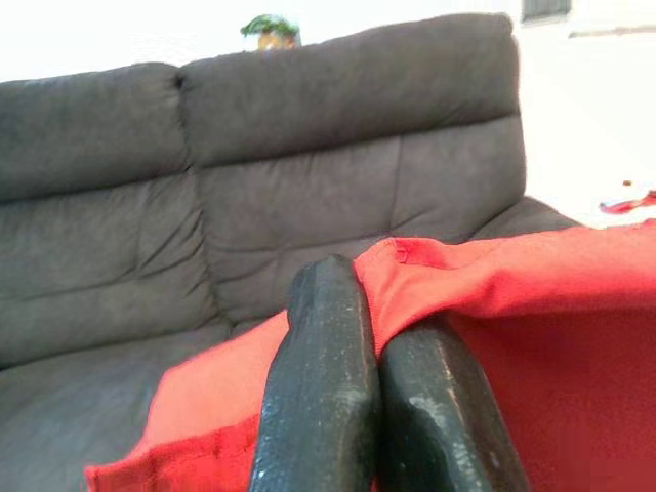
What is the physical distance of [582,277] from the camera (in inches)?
2.67

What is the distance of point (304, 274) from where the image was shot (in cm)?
8.7

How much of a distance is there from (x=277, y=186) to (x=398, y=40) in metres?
0.347

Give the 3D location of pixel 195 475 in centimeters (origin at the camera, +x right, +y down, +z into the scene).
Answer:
(-2.7, 4.6, 8.3)

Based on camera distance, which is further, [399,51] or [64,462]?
[399,51]

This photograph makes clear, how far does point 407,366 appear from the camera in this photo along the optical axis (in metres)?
0.058

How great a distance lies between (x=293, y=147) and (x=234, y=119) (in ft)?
0.387

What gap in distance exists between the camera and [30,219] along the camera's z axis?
30.72 inches

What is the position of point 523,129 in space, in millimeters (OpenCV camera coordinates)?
(400, -240, 872)

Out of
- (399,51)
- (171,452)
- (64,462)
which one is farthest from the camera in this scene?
(399,51)

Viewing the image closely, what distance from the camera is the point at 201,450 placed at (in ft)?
0.277

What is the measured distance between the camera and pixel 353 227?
805 millimetres

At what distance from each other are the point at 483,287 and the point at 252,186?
0.761m

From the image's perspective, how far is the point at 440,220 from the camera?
81.5cm

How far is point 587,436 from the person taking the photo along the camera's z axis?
9.4cm

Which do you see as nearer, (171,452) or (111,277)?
(171,452)

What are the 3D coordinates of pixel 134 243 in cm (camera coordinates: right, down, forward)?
(-37.5, -0.2, 79.4)

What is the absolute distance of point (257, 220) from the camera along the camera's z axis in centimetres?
80.1

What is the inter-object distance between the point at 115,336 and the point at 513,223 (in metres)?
0.790

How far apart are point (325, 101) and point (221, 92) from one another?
0.187 meters

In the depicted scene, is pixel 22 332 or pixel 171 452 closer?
pixel 171 452

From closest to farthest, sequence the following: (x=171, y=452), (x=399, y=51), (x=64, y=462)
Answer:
(x=171, y=452) < (x=64, y=462) < (x=399, y=51)

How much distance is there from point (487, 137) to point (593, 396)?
0.810 meters
